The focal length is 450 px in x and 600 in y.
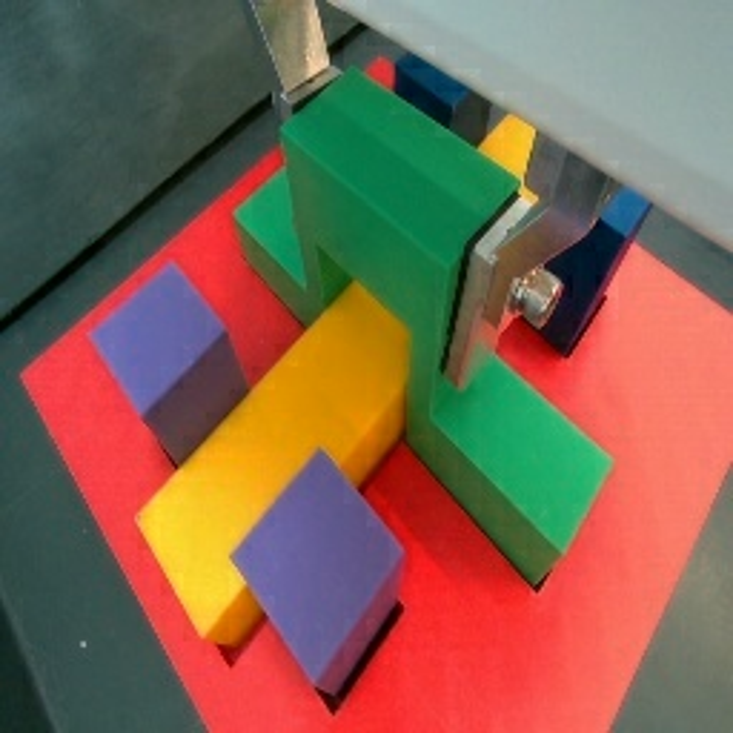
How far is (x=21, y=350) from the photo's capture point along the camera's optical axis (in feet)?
0.867

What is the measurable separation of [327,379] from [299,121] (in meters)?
0.062

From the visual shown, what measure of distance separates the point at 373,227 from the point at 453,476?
7.5 centimetres

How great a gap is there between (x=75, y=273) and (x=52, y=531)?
12.9 cm

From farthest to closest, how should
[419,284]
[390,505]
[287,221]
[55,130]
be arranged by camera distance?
[55,130]
[287,221]
[390,505]
[419,284]

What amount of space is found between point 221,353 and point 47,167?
21.8 cm

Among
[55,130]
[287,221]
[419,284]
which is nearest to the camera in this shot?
[419,284]

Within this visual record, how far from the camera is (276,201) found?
0.649 feet

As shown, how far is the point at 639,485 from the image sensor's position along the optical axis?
0.538ft

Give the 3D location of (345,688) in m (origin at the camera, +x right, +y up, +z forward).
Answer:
(-0.004, -0.077, 0.144)

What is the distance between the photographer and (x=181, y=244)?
0.217 meters

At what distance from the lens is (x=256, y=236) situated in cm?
19.0

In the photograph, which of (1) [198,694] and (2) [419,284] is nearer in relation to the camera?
(2) [419,284]

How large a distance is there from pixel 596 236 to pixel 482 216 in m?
0.059

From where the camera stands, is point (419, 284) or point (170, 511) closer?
point (419, 284)

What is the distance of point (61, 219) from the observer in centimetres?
27.4

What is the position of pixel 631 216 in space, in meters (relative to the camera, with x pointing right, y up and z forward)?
(0.087, 0.037, 0.142)

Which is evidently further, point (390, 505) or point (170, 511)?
point (390, 505)

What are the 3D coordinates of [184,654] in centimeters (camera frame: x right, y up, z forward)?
(-5.7, -7.1, 14.7)

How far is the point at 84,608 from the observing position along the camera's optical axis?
20.6 centimetres

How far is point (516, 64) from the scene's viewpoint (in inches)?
2.49

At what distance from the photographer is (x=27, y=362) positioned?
0.261 meters

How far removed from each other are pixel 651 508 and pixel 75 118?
1.112 ft
